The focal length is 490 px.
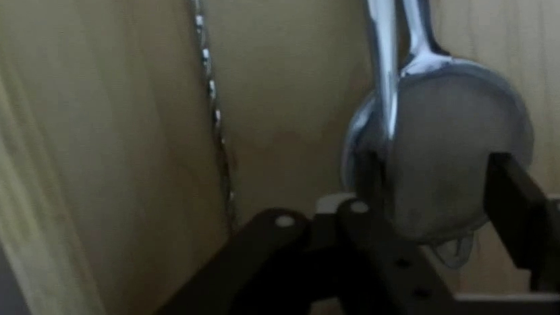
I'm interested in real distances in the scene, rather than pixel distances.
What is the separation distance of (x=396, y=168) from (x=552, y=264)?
2.94 inches

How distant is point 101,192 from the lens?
10.7 cm

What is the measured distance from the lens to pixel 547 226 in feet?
0.38

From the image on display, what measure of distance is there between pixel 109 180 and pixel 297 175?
8.3 centimetres

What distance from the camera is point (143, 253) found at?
127 millimetres

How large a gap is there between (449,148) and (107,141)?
0.383ft

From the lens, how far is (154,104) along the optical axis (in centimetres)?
16.3

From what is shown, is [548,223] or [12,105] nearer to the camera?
[12,105]

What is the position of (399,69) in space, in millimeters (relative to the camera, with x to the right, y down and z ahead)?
(40, -30, 163)

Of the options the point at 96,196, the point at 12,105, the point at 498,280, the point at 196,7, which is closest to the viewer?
the point at 12,105

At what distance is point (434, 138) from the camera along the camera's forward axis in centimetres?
17.3

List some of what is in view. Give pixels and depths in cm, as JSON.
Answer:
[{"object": "round grey strainer", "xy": [446, 134], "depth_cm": 17.3}, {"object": "twisted metal rod", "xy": [201, 32], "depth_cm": 16.2}]

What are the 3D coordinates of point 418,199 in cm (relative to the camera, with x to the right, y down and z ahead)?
(5.2, 1.6, 18.1)

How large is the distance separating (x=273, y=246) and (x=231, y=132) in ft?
0.24

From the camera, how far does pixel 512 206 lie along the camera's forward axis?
139 mm

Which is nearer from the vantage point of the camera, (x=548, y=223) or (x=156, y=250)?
(x=548, y=223)

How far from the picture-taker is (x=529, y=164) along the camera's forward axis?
7.14 inches

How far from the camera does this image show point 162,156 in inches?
6.39
